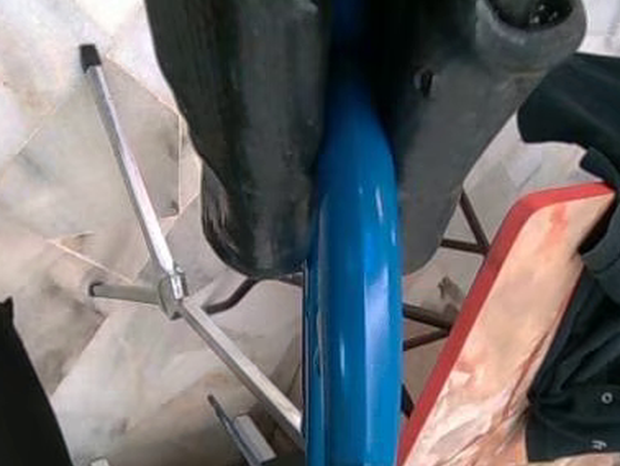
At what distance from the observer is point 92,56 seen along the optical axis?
96.3cm

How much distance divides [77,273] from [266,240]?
118.2cm

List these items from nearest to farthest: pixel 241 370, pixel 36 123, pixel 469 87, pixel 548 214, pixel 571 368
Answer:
pixel 469 87
pixel 548 214
pixel 571 368
pixel 241 370
pixel 36 123

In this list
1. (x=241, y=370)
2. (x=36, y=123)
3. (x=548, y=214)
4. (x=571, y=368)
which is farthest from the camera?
(x=36, y=123)

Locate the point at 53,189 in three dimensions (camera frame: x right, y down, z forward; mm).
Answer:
(-415, -69, 1068)

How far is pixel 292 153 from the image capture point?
71mm

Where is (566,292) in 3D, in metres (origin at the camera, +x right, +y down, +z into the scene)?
(0.243, 0.057, 0.610)

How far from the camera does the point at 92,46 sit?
0.966 meters

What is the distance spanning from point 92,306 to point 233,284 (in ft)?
1.012

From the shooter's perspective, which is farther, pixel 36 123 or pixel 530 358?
pixel 36 123

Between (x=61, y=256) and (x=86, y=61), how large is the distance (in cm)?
36.1

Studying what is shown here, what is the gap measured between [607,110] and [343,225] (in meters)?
0.606

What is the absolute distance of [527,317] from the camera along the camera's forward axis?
0.591 meters

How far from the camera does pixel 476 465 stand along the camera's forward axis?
0.754 meters

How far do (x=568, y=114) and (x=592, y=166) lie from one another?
0.054 meters

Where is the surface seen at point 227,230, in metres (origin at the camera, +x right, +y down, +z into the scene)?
(-0.011, 0.000, 0.087)

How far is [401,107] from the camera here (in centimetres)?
6.8

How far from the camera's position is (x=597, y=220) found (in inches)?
22.45

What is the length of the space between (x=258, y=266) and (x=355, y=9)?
0.038 m

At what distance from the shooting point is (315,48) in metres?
0.061

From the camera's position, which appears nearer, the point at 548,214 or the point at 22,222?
the point at 548,214

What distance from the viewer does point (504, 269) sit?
0.522 m

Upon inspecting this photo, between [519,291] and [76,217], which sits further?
[76,217]
